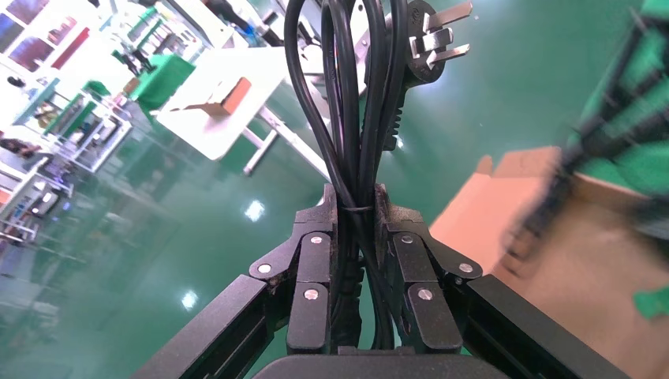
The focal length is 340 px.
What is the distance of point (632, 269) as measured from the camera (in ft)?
1.370

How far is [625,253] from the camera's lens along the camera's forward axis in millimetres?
428

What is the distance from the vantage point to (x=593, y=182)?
47.5 cm

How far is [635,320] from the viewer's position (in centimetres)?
39.4

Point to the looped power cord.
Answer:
[355,95]

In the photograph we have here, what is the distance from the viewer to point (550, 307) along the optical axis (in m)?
0.445

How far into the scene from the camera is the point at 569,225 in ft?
1.560
